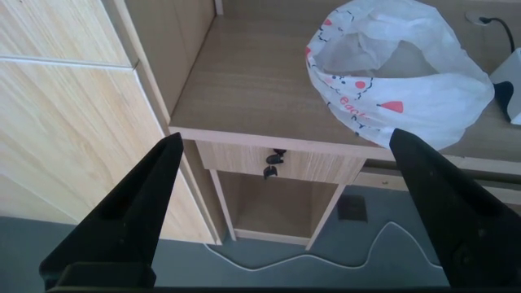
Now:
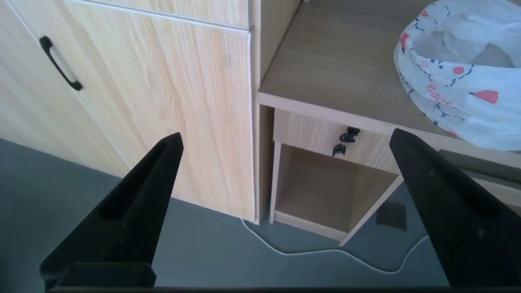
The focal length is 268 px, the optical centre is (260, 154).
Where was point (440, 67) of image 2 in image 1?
[343, 82]
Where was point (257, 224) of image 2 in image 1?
[220, 244]
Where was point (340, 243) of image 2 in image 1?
[306, 248]
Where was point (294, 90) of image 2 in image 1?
[208, 119]
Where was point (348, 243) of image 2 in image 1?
[314, 246]
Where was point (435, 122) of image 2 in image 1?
[357, 133]
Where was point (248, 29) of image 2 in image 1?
[132, 66]
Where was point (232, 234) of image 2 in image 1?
[195, 260]
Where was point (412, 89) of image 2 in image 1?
[329, 102]
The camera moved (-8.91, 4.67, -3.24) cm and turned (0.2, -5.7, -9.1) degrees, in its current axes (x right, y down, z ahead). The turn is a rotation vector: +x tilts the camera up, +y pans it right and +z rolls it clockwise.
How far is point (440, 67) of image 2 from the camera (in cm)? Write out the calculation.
Same point in image 1: (343, 82)
Lens distortion: small
Corrected for the turn = (343, 82) rotated by (-0.2, 5.7, 9.1) degrees = (384, 97)
Disparity in x = 384 - 440 = -56 px
Pixels from centre = 384 - 260 = 124 px
Depth = (focal length * move right - pixels from centre * move ahead) / disparity = (268 * (-8.91) - 124 * (-3.24)) / (-56) = (-2387.88 - (-401.76)) / (-56) = -1986.12 / (-56) = 35.5 cm
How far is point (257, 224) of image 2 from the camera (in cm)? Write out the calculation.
Same point in image 1: (220, 244)
Lens distortion: small
Corrected for the turn = (220, 244) rotated by (-0.2, 5.7, 9.1) degrees = (233, 239)
Disparity in x = 233 - 257 = -24 px
Pixels from centre = 233 - 260 = -27 px
Depth = (focal length * move right - pixels from centre * move ahead) / disparity = (268 * (-8.91) - (-27) * (-3.24)) / (-24) = (-2387.88 - 87.48) / (-24) = -2475.36 / (-24) = 103.1 cm
